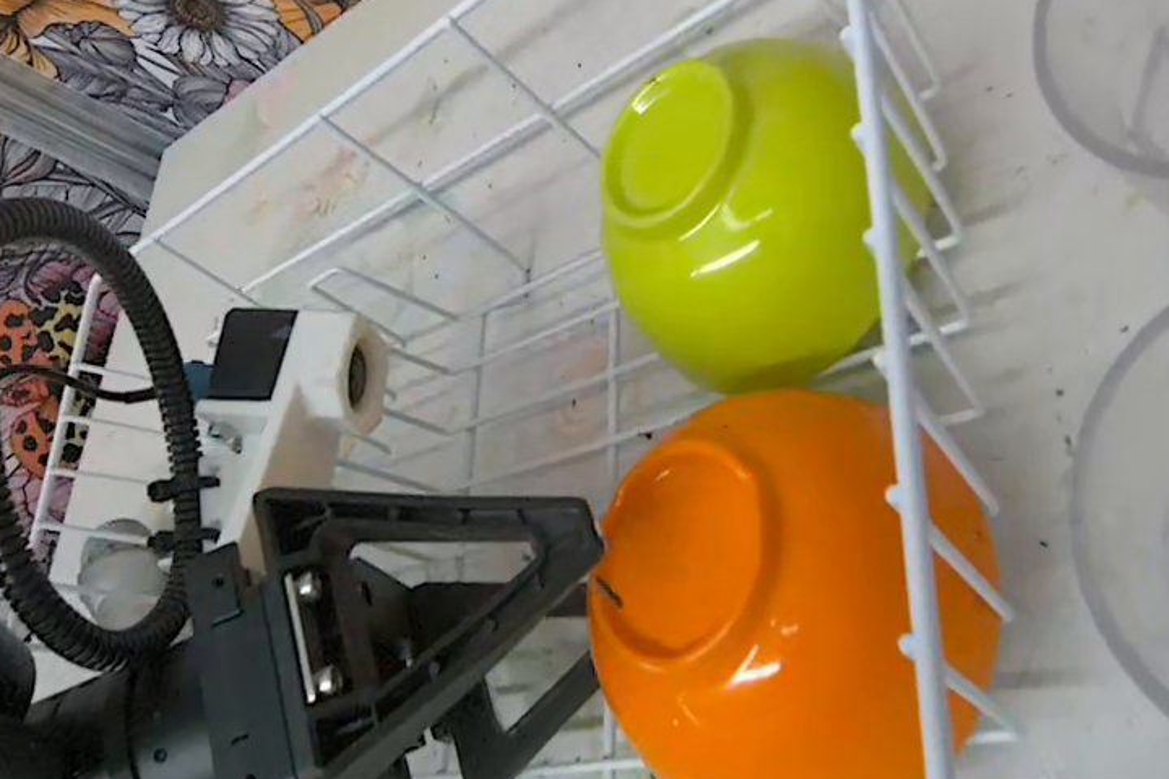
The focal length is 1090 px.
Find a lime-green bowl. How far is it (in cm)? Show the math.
Pixel: (734, 184)
Opposite edges: (604, 230), (867, 205)
Span in the image = √((867 - 604)² + (230 - 205)²) = 264 px
True span ≈ 7.8 cm
Distance = focal length × true span / span in the image = 1090 × 7.8 / 264 = 32.2 cm
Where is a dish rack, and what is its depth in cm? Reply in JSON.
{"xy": [507, 374], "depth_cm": 48.3}
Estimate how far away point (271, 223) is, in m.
0.721
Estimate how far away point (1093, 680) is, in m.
0.272
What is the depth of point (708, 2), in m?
0.473
